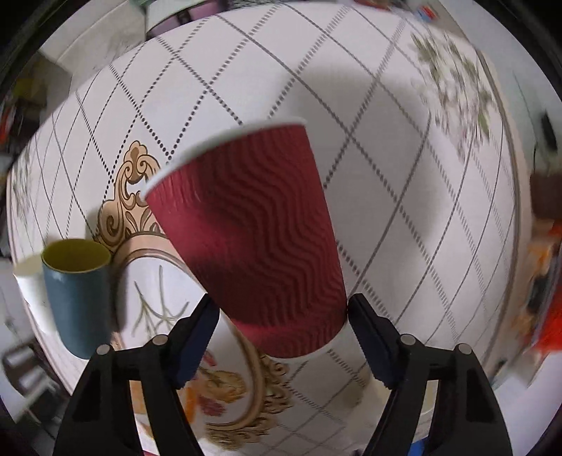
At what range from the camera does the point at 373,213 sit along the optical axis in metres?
0.14

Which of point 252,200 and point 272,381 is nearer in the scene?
point 252,200

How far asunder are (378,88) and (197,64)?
14.4 centimetres

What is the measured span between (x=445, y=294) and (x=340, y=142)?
163 mm

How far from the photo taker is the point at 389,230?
14.3 centimetres

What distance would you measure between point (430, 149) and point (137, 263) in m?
0.26

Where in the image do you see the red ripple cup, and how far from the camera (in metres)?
[253,231], 0.064 metres

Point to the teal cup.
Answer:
[75, 291]

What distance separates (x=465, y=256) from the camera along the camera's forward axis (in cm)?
14.7

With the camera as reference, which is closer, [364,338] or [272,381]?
[364,338]

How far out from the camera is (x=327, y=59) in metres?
0.12

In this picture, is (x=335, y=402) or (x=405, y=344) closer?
(x=405, y=344)

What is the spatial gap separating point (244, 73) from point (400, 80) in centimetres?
12.7

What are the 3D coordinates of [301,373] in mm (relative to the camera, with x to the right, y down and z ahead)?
(17, 120, 162)

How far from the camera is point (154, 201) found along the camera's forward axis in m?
0.06

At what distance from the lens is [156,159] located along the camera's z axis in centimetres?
13.4

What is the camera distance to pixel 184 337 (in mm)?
70

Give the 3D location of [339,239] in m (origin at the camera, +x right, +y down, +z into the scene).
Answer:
(0.039, 0.001, 0.144)

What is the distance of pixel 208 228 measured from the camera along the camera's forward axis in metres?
0.06
